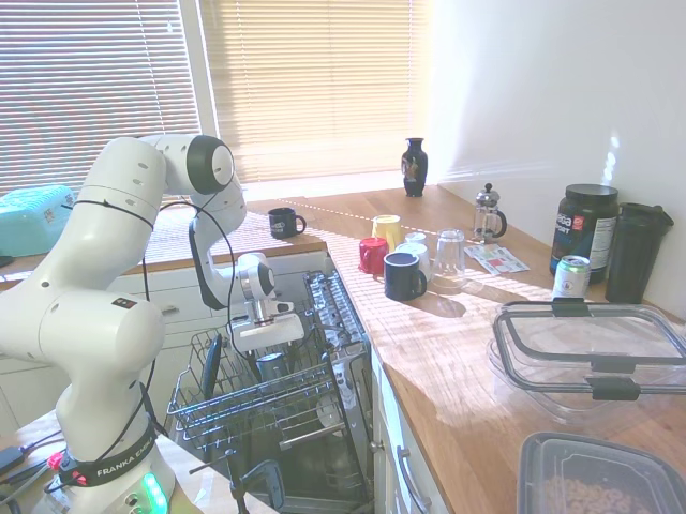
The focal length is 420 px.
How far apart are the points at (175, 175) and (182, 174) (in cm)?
1.5
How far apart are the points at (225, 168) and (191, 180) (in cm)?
6.1
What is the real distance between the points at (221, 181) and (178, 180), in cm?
7.0
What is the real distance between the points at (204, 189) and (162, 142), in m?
0.102
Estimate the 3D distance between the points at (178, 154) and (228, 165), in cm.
8.3
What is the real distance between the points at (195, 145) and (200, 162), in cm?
3.1
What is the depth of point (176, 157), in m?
0.703
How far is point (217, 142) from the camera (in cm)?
71.8
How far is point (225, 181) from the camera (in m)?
0.745
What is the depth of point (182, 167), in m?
0.704
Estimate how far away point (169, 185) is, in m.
0.732
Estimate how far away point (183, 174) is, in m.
0.709
